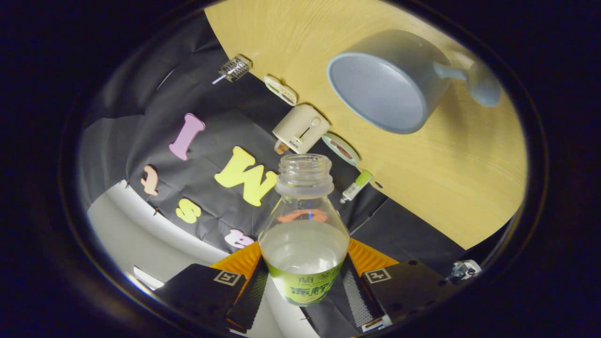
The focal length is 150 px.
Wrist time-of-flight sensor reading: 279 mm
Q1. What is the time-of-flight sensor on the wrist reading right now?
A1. The wrist time-of-flight sensor reads 279 mm.

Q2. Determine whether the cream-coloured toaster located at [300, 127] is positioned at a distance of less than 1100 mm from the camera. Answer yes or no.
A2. Yes

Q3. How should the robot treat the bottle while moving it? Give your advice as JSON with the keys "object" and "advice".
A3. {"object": "clear plastic bottle", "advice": "Keep it upright because it has no cap on, and grip it gently so the plastic doesn't get squashed."}

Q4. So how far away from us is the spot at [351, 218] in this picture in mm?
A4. 1049 mm

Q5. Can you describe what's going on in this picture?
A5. A gripper with orange and black fingers is holding an open, clear plastic bottle with a green label. Beyond it, colourful letter shapes lie on a black covering, alongside a small cream toaster-like object. A blue-grey cup-like container with a handle rests on a light wood surface.

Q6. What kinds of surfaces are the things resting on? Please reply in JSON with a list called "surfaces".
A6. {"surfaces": ["black sheet-like covering", "light wood-grain surface"]}

